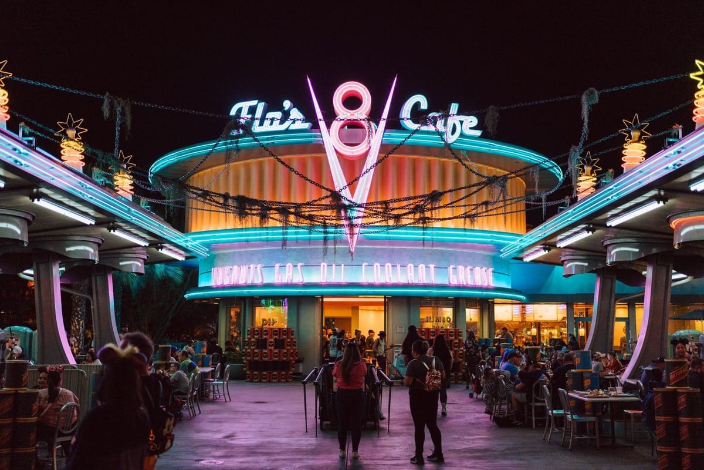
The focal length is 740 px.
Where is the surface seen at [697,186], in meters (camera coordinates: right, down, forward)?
(5.76, -0.81, 12.40)

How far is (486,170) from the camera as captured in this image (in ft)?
102

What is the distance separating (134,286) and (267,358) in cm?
1239

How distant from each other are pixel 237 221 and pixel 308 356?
6.11 metres

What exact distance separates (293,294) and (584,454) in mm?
16886

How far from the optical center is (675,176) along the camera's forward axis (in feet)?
39.7

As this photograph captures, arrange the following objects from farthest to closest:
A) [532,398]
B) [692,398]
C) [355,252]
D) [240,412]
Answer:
[355,252] → [240,412] → [532,398] → [692,398]

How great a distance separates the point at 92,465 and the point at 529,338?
31985mm

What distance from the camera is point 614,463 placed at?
10.3m

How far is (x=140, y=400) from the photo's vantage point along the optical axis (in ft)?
14.7

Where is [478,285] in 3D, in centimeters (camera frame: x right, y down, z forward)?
(480, 193, 2830)

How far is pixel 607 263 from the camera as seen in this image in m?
19.4

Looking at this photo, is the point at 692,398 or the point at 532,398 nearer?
the point at 692,398

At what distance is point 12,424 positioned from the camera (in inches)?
319

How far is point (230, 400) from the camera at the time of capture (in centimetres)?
1927

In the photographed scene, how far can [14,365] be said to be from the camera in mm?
8227

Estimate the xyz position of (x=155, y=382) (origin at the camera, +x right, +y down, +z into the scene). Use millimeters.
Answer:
(-1575, 1176, 5961)

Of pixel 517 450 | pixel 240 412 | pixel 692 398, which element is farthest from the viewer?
pixel 240 412

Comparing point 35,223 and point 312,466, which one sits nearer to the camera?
point 312,466

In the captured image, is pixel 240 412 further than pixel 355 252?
No

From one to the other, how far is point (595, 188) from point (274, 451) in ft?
67.8

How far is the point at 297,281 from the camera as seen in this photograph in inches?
1087

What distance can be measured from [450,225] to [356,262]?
13.7 feet
